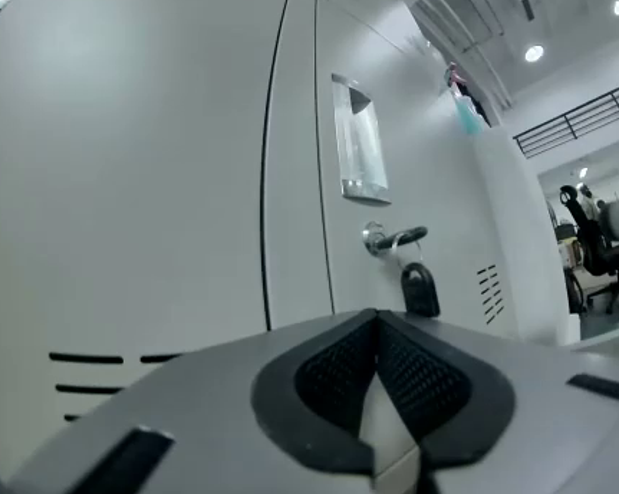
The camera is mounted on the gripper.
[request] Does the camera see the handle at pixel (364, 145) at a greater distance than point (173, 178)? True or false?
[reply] True.
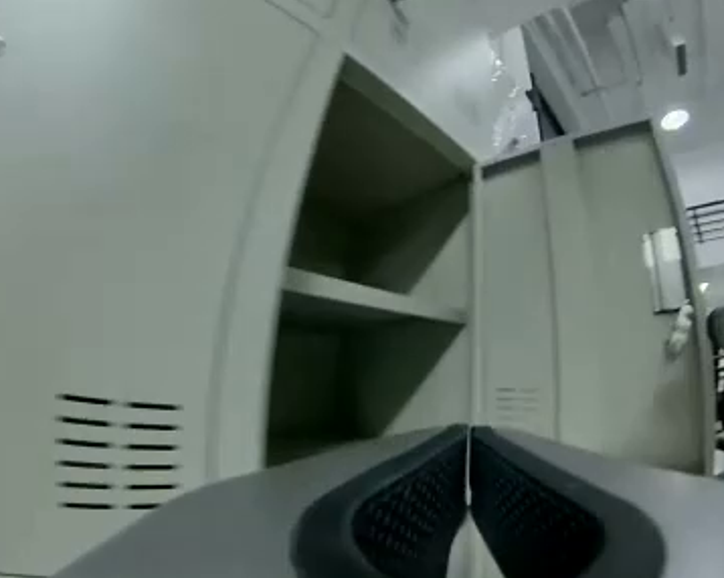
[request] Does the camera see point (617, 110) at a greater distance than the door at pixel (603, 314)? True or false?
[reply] True.
